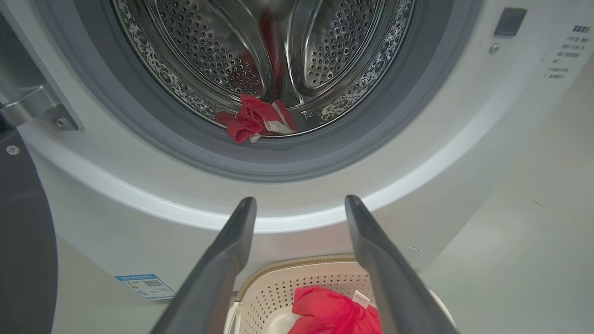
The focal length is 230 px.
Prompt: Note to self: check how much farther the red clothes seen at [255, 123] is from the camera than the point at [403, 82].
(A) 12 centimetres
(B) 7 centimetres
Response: B

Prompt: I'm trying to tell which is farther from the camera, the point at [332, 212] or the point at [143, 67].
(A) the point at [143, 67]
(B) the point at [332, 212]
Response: B

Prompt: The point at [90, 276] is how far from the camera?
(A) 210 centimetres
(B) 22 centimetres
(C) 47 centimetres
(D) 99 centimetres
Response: C

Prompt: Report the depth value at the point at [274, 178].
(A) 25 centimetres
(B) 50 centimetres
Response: A

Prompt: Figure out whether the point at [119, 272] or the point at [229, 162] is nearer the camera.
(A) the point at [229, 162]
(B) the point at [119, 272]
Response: A

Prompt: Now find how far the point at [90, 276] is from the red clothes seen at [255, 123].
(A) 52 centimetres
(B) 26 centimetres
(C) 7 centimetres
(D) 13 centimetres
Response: A

